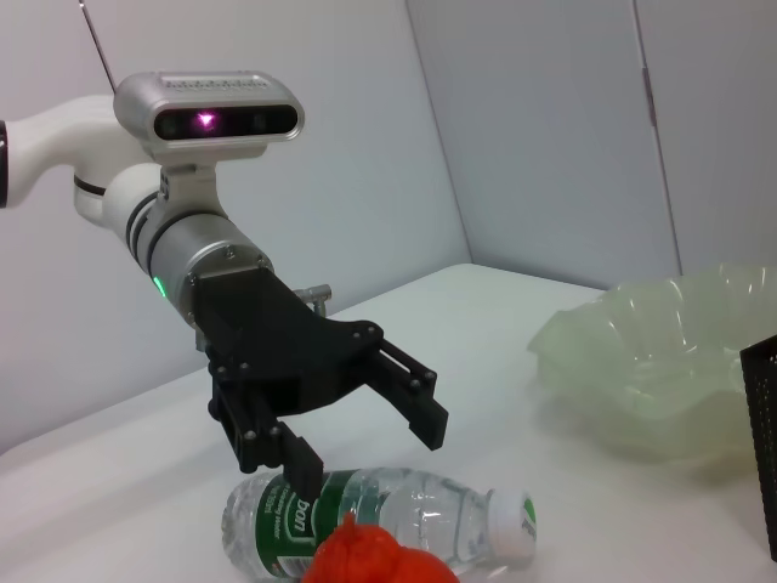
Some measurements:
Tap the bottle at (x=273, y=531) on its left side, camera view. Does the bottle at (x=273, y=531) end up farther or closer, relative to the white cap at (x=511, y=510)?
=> closer
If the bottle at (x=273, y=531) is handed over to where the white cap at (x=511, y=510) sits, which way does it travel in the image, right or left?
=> right
